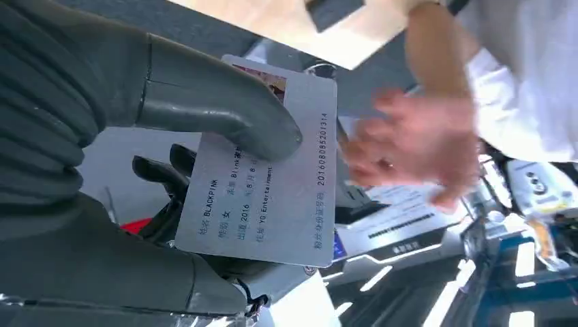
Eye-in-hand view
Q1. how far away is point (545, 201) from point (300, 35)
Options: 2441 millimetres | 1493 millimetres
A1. 1493 millimetres

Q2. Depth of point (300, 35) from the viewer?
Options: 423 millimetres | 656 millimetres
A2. 423 millimetres

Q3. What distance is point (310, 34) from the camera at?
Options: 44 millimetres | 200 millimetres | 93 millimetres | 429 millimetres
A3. 429 millimetres

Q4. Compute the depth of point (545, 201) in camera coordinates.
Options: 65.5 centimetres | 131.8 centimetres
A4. 131.8 centimetres

